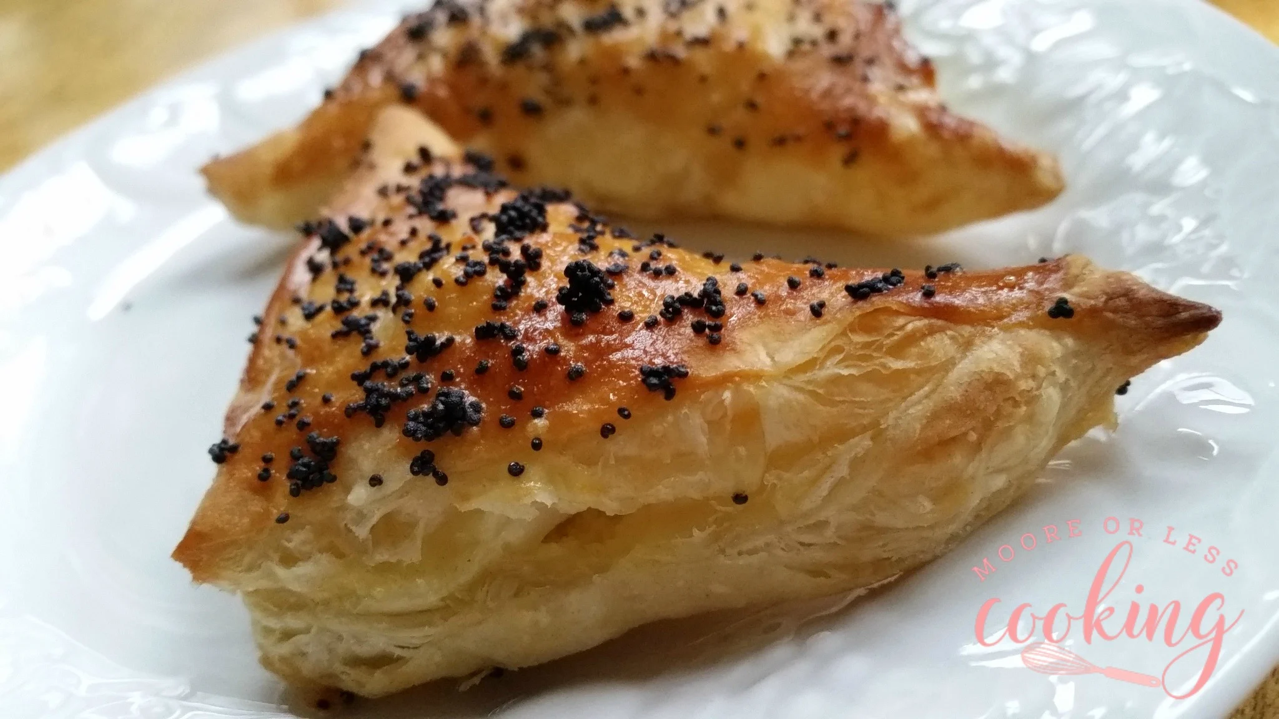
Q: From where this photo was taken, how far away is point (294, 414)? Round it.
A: Approximately 11 centimeters.
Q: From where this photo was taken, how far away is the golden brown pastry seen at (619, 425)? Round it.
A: Approximately 10 centimeters.
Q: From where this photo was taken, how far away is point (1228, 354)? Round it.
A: Approximately 11 centimeters.
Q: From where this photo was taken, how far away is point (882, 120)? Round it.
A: Approximately 14 centimeters.
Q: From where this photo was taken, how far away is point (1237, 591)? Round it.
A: Approximately 9 centimeters.
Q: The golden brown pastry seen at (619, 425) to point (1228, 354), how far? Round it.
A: Just about 5 centimeters.
